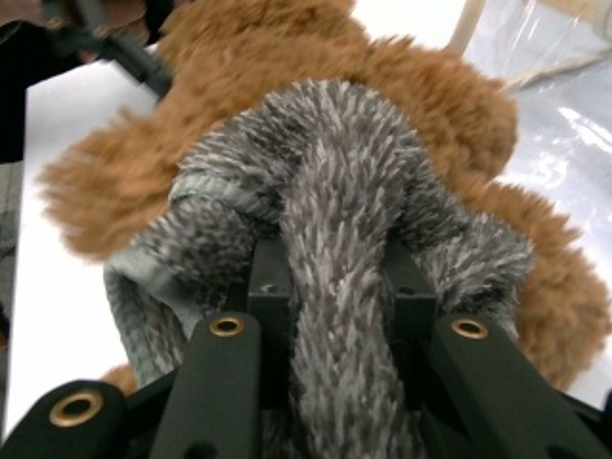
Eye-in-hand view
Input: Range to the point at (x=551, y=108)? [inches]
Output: 12.1 in
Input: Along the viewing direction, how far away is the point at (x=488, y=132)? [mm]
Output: 168 mm
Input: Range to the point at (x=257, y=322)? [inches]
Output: 2.8 in
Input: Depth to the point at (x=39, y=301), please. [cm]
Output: 24.3 cm
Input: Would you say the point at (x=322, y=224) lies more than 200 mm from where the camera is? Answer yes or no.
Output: no
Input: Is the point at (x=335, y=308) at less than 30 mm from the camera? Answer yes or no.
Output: no
